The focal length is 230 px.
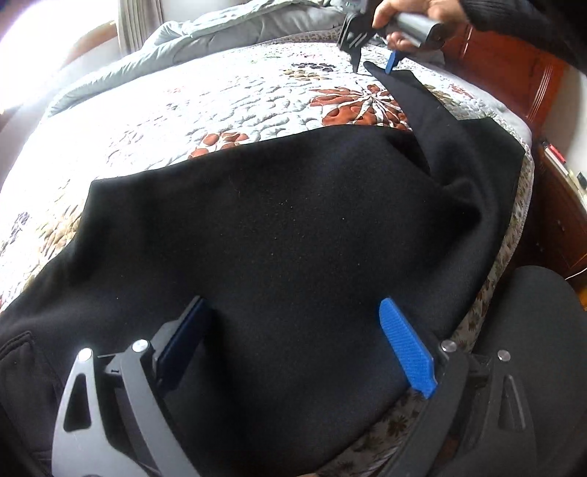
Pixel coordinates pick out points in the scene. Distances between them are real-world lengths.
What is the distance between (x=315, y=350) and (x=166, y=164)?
18.8 centimetres

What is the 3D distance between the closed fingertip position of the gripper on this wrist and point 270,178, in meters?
0.078

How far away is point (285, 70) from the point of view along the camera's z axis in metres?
0.317

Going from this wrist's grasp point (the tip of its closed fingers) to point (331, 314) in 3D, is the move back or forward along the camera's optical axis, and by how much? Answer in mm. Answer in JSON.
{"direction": "back", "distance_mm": 27}

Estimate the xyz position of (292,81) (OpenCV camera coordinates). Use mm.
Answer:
(-5, -236, 274)

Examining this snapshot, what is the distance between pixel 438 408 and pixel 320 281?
0.268 feet

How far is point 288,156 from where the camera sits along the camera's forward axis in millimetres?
152

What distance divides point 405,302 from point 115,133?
400 mm

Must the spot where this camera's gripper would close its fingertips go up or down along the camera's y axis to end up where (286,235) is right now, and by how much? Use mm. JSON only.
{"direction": "up", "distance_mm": 38}

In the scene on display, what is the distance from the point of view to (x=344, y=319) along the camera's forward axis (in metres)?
0.103

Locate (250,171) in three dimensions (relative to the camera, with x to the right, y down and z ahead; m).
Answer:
(-0.030, -0.046, 0.143)

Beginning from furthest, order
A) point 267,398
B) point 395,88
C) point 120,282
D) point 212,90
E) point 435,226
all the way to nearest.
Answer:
point 212,90 > point 395,88 > point 435,226 > point 120,282 > point 267,398

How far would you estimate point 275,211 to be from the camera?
0.131 meters

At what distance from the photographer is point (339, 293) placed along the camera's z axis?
109 mm

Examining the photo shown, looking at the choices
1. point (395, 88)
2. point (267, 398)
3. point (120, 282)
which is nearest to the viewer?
point (267, 398)

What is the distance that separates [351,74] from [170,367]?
43.9 centimetres

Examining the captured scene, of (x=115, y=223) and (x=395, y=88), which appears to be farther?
(x=395, y=88)

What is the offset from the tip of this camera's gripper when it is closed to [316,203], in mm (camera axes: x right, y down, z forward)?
(13, -57, 3)

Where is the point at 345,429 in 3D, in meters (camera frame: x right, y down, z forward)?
(0.022, 0.084, 0.073)

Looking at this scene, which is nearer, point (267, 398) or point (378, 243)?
point (267, 398)

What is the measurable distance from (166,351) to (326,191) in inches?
4.76

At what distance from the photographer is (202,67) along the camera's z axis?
0.424 metres

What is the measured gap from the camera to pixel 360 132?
0.542ft

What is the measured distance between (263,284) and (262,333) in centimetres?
2.5

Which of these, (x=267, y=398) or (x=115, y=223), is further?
(x=115, y=223)

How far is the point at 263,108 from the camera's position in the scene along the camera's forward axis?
0.722 ft

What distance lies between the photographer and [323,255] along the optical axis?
0.118m
